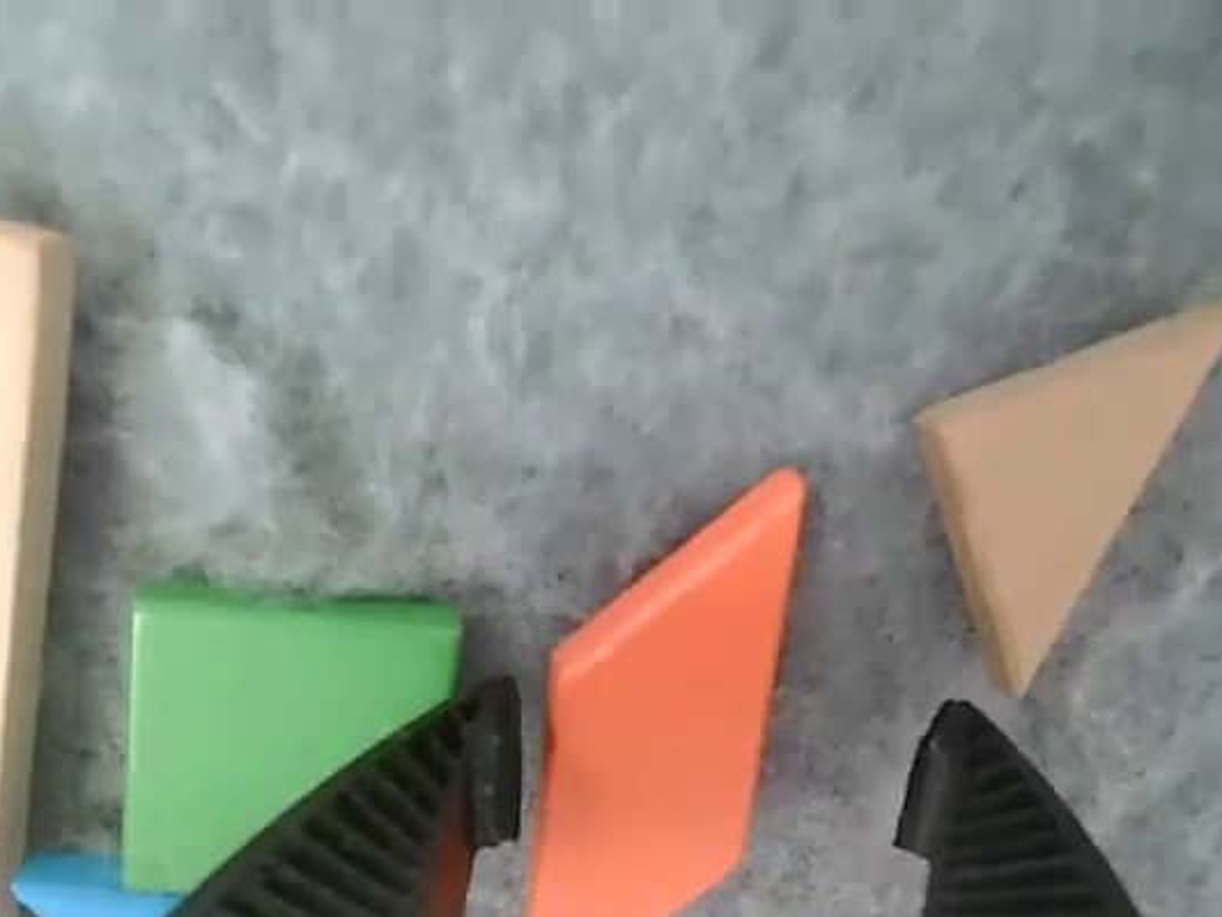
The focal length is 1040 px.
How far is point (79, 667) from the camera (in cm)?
12.2
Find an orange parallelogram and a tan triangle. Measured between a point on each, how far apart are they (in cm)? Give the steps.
Orange parallelogram: at (658, 745), depth ≈ 11.4 cm
Tan triangle: at (1060, 474), depth ≈ 11.1 cm
Offset across the image ≈ 5.1 cm
Depth offset = 11.4 - 11.1 = 0.3 cm
Total distance = √(offset across the image² + depth offset²) = √(5.1² + 0.3²) = 5.1 cm
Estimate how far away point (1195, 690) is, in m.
0.128
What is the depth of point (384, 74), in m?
0.105
